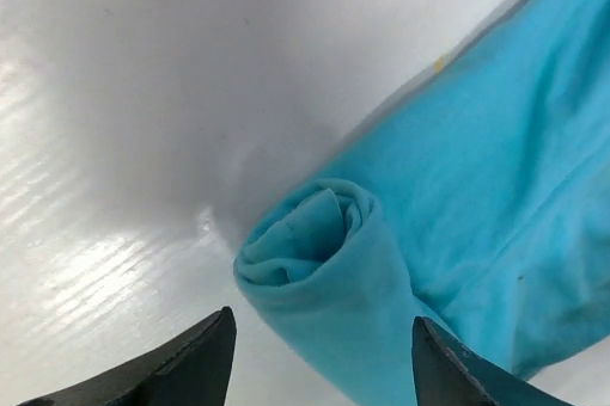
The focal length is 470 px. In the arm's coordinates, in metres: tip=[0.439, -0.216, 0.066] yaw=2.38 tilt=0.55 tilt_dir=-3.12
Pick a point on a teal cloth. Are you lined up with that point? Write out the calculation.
Teal cloth: pixel (525, 205)
Where the gripper would land: (309, 303)
Error right in the picture ≈ 0.114 m
Error up in the picture ≈ 0.009 m
Picture right, in the arm's axes = (cos(yaw), sin(yaw)) = (cos(2.38), sin(2.38)) = (-0.724, 0.690)
Picture up, in the arm's axes = (-sin(yaw), cos(yaw)) = (-0.690, -0.724)
Move = error right × picture right + error up × picture up = 0.114 × (-0.724, 0.690) + 0.009 × (-0.690, -0.724) = (-0.089, 0.072) m
Goal = tip + move = (0.439, -0.216) + (-0.089, 0.072) = (0.350, -0.144) m
Distance to move = √((-0.089)² + 0.072²) = 0.114 m
Lined up (within 0.02 m)? 0.114 ≥ 0.02, so no
